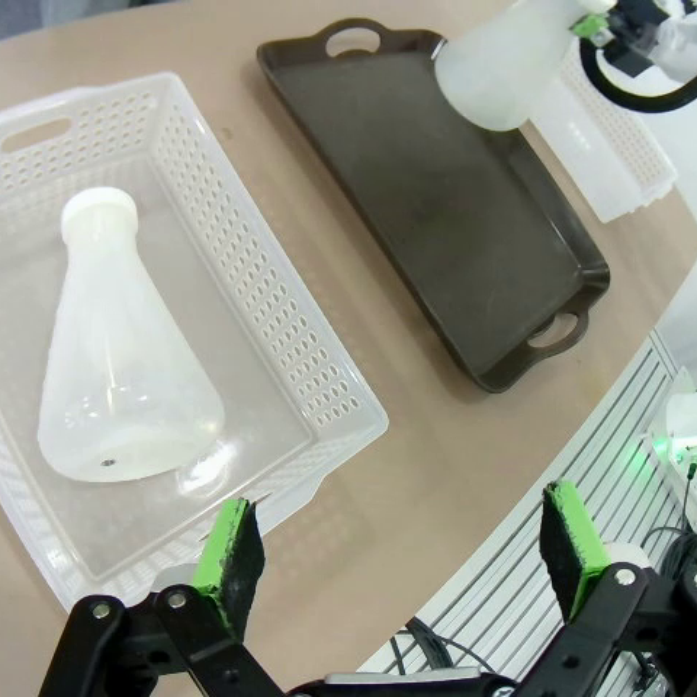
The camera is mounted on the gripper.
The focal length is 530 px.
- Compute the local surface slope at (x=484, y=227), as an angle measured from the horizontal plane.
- roughly 1 deg
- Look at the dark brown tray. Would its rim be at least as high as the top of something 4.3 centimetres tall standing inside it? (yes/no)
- no
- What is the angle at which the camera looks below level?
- roughly 58 deg
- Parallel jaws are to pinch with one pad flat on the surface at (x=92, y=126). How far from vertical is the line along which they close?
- roughly 85 deg
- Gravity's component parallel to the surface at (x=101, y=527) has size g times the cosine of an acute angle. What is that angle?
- roughly 89 deg
